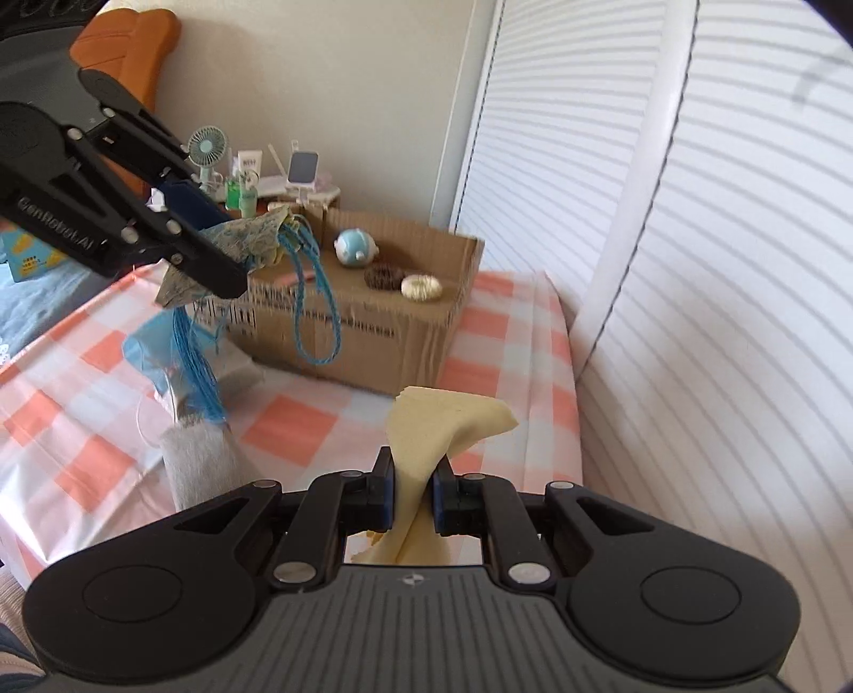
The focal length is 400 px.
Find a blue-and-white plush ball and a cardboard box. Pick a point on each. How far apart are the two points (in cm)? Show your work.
Blue-and-white plush ball: pixel (356, 249), depth ≈ 46.2 cm
Cardboard box: pixel (395, 343), depth ≈ 28.8 cm
Gap across the image ≈ 13.6 cm
Depth gap = 46.2 - 28.8 = 17.4 cm
Distance = sqrt(gap across the image^2 + depth gap^2) = sqrt(13.6^2 + 17.4^2) = 22.1 cm
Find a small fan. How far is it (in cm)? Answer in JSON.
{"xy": [208, 143], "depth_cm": 74.0}
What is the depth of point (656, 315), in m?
0.332
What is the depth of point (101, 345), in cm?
31.5
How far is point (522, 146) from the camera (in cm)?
68.4
